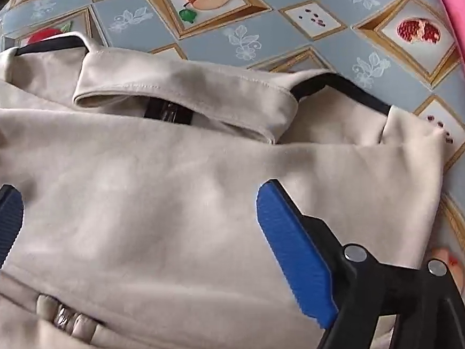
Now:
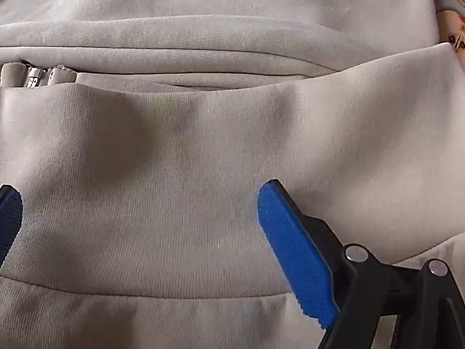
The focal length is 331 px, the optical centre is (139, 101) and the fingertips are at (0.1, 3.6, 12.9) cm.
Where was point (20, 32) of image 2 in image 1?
[51, 272]
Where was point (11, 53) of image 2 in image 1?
[45, 288]
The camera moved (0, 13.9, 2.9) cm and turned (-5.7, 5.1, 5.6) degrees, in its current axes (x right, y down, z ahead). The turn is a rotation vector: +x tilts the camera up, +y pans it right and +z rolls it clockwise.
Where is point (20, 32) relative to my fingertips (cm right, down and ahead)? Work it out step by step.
Same point in image 1: (51, 272)
Lens distortion: too large to triangulate
Estimated depth: about 17.5 cm
Right of the camera: about -6.7 cm
Down from the camera: about -3.8 cm
From the fingertips = (right, down, depth) - fingertips = (-6.7, -3.8, 17.5) - (0.1, 3.6, 12.9) = (-6.8, -7.4, 4.6) cm
If I closed now, would that point be between the fingertips? no
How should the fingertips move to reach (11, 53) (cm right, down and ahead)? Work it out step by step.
Same point in image 1: (45, 288)
Lens distortion: too large to triangulate
Estimated depth: about 17.4 cm
Right of the camera: about -7.2 cm
Down from the camera: about -2.7 cm
From the fingertips = (right, down, depth) - fingertips = (-7.2, -2.7, 17.4) - (0.1, 3.6, 12.9) = (-7.3, -6.3, 4.5) cm
If I closed now, would that point be between the fingertips? no
